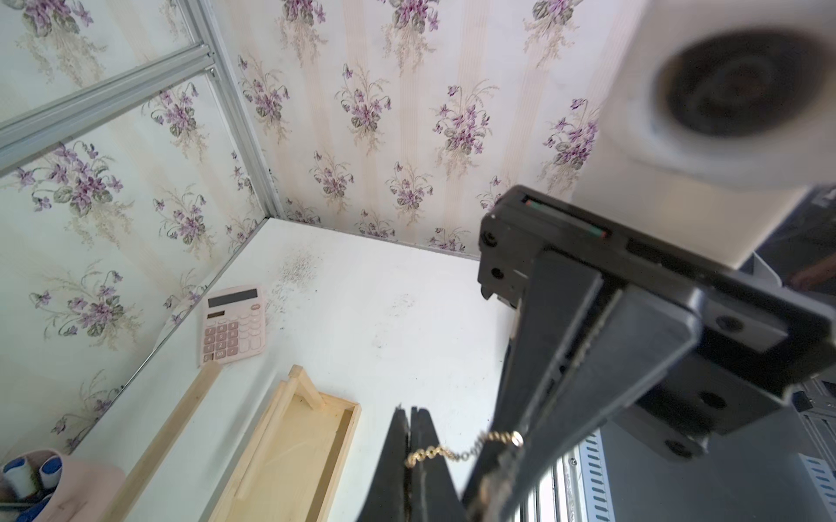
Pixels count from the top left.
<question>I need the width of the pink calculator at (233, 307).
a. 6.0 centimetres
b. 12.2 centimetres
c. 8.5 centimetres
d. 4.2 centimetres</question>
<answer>b. 12.2 centimetres</answer>
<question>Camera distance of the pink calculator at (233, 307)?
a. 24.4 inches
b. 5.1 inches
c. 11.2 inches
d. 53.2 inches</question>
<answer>a. 24.4 inches</answer>
